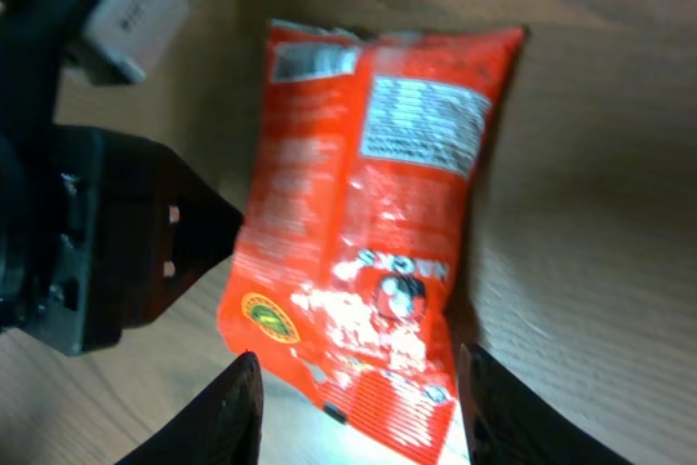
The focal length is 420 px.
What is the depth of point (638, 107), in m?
0.148
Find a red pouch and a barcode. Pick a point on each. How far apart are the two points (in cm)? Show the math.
Red pouch: pixel (381, 103), depth: about 15.1 cm
Barcode: pixel (309, 62), depth: about 17.3 cm
Gap across the image: about 3.7 cm
Depth gap = 17.3 - 15.1 = 2.2 cm
Total distance = sqrt(gap across the image^2 + depth gap^2) = sqrt(3.7^2 + 2.2^2) = 4.3 cm
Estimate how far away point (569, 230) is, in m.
0.157
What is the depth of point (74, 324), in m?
0.116
